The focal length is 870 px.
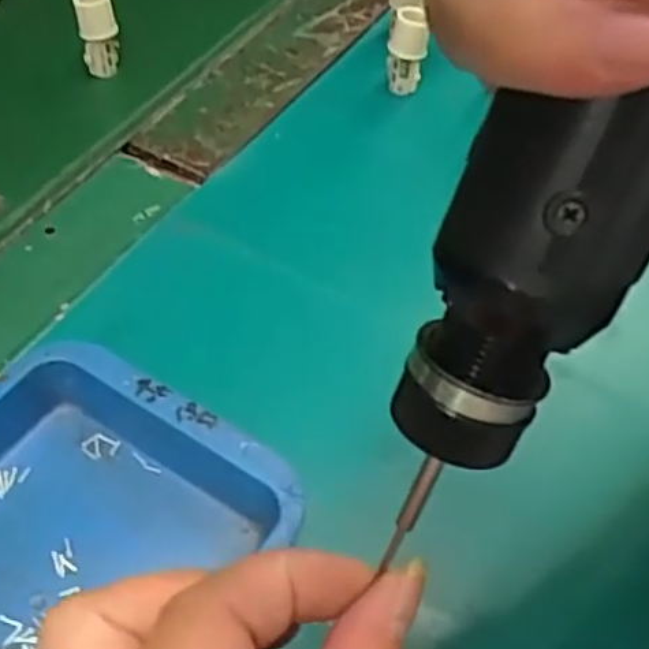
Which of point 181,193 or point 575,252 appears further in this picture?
point 181,193

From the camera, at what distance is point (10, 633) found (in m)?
0.263

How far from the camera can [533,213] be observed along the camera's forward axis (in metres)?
0.133

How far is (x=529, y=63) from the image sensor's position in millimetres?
119

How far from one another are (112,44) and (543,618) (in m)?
0.355

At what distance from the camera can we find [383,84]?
47.0cm

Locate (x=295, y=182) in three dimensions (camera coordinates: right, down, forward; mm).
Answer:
(-14, -68, 423)

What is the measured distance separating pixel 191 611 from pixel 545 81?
0.351ft

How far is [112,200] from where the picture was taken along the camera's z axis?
15.70 inches

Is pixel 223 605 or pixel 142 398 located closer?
pixel 223 605

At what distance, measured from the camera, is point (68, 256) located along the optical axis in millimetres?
374

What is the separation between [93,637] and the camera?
16.0 centimetres

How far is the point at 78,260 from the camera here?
14.67 inches

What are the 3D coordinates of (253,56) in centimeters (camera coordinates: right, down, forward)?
(-3.8, -14.2, 47.0)

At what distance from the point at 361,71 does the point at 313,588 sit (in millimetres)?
353

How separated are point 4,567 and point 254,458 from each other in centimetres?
9.0

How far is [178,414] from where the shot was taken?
296mm

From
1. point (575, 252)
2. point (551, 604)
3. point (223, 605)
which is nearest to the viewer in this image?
point (575, 252)

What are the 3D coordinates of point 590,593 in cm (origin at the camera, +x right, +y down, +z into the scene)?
(8.6, 8.7, 28.1)

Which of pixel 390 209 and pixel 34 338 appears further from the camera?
pixel 390 209

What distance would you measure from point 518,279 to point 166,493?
19.9cm

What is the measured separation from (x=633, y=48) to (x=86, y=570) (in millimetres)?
236

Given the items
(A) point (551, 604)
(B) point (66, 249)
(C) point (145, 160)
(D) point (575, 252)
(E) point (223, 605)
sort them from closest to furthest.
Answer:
(D) point (575, 252) < (E) point (223, 605) < (A) point (551, 604) < (B) point (66, 249) < (C) point (145, 160)
